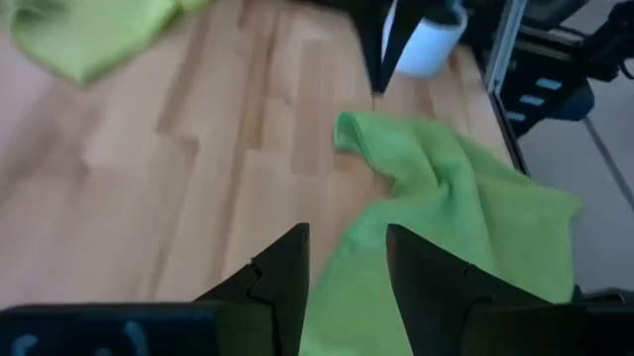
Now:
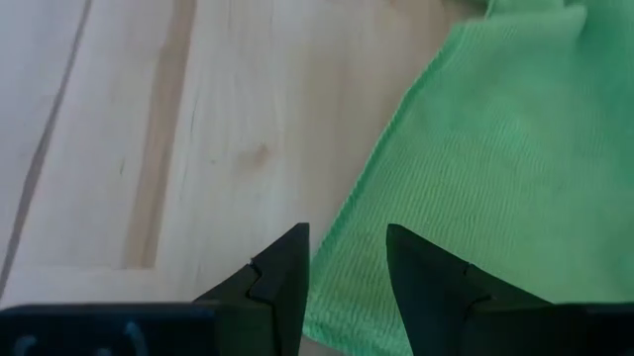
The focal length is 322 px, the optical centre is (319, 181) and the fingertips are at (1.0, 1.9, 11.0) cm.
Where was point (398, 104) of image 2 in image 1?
[340, 242]
